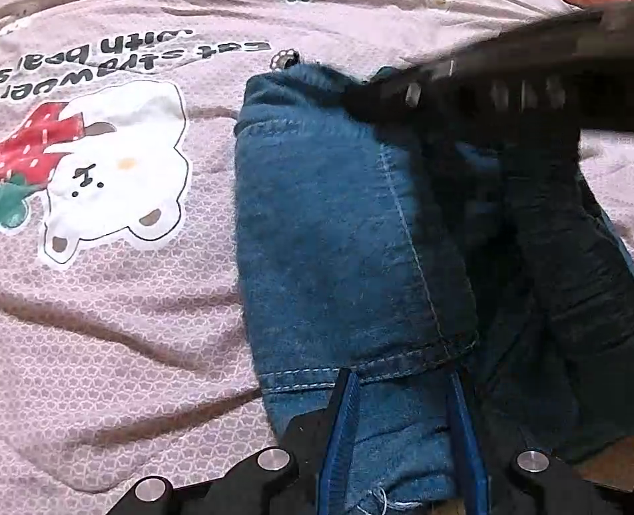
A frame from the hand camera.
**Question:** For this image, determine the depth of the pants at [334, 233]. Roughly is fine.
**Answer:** about 5 inches

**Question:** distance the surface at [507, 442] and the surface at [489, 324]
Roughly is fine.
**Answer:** about 2 inches

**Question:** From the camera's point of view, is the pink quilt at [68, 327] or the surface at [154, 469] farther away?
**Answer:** the pink quilt at [68, 327]

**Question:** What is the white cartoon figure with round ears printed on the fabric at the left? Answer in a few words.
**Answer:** A cartoon bear

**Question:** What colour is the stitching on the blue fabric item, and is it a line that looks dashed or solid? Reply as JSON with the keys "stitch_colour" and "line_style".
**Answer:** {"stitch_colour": "white", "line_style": "dashed"}

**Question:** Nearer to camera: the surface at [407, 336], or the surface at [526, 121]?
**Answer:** the surface at [526, 121]

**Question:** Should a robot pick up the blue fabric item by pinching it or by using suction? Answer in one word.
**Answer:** Pinching

